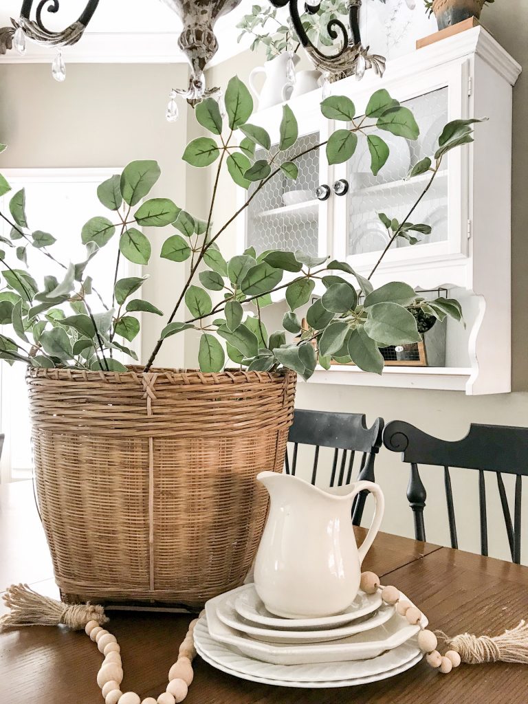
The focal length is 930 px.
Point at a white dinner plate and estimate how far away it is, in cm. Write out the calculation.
Location: (304, 672)
Opposite edges: (196, 650), (416, 663)
Apparent span = sqrt((416 - 196)^2 + (663 - 650)^2) = 220 px
Actual span: about 23.7 cm
Depth = focal length * actual span / apparent span = 930 * 23.7 / 220 = 100.2 cm
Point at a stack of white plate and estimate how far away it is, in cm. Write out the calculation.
Location: (306, 641)
Opposite edges: (194, 637), (418, 647)
Apparent span = sqrt((418 - 194)^2 + (647 - 637)^2) = 224 px
Actual span: about 24.9 cm
Depth = focal length * actual span / apparent span = 930 * 24.9 / 224 = 103.4 cm
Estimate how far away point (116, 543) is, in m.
1.134
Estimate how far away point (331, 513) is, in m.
1.084
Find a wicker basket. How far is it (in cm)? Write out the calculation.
Location: (154, 477)
Opposite edges: (47, 536), (293, 397)
Apparent span = sqrt((293 - 47)^2 + (536 - 397)^2) = 283 px
Actual span: about 34.8 cm
Depth = focal length * actual span / apparent span = 930 * 34.8 / 283 = 114.4 cm
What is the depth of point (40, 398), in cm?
114.5
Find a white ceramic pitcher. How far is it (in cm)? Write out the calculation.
Location: (311, 546)
Opposite edges: (298, 617), (321, 489)
Apparent span = sqrt((321 - 298)^2 + (617 - 489)^2) = 130 px
Actual span: about 15.1 cm
Depth = focal length * actual span / apparent span = 930 * 15.1 / 130 = 108.0 cm
